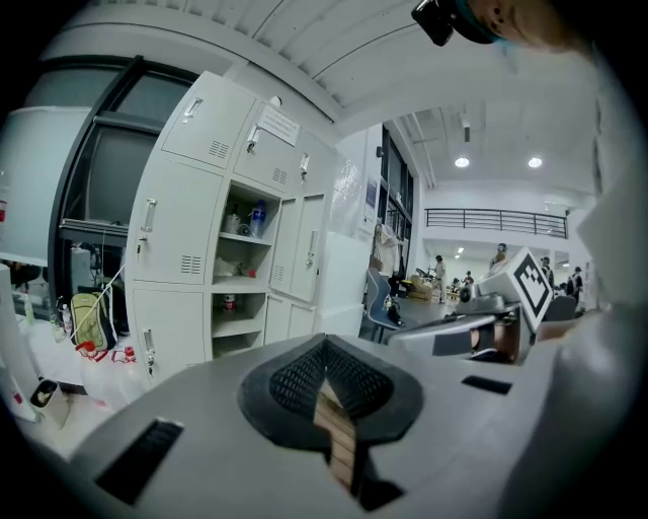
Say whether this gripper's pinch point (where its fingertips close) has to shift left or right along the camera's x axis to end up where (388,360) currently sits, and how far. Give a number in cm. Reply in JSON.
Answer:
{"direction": "right", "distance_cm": 2.3}

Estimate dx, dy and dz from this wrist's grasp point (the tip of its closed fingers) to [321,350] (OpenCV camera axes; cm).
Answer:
(-1.0, 0.6, -1.8)

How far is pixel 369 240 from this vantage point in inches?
90.75

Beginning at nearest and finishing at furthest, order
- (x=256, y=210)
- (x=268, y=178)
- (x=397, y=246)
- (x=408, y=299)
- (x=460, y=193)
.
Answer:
(x=268, y=178) < (x=256, y=210) < (x=397, y=246) < (x=408, y=299) < (x=460, y=193)

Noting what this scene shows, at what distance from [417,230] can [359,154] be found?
15.068ft

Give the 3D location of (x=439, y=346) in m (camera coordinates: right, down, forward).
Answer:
(0.098, 0.073, 0.101)

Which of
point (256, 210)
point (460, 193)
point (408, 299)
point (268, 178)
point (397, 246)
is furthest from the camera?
point (460, 193)

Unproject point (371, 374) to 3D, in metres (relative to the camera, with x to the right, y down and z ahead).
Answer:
(0.022, 0.054, 0.061)

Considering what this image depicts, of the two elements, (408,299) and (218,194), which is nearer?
(218,194)

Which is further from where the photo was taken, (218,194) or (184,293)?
(218,194)

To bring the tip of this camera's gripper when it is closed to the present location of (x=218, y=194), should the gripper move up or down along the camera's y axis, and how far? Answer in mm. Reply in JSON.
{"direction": "up", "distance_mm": 300}

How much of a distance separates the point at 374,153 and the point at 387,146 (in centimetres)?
196.4

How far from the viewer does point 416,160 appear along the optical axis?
4.867 m

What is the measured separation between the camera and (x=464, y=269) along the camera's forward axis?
16.217 feet

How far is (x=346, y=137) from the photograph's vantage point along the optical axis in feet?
5.788

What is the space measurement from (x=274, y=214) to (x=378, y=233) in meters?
2.120

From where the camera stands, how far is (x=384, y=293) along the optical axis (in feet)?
4.203

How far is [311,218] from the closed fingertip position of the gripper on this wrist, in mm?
533

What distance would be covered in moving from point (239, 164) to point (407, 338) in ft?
2.442

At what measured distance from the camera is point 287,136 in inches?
25.68

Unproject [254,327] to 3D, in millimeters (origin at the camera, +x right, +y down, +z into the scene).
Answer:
(-358, 353, 709)

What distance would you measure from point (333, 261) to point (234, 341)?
82.9 centimetres

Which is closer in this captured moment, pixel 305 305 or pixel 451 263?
pixel 305 305

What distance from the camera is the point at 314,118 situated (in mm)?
1339

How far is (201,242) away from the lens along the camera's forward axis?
467mm

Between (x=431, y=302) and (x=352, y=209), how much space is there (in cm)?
407.8

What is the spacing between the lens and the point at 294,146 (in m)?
0.694
